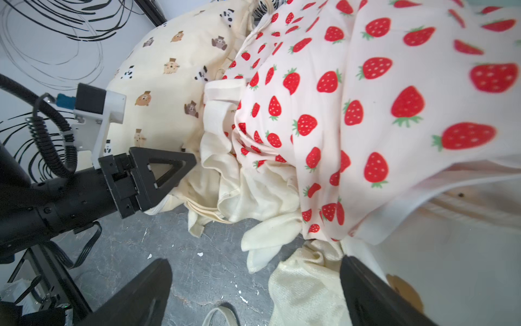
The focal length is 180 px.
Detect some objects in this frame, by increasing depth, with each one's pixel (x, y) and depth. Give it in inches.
white strap: [378, 224], 4.7 in
strawberry print fabric: [368, 101], 4.7 in
white strap: [232, 90], 9.9 in
white strap: [215, 111], 10.3 in

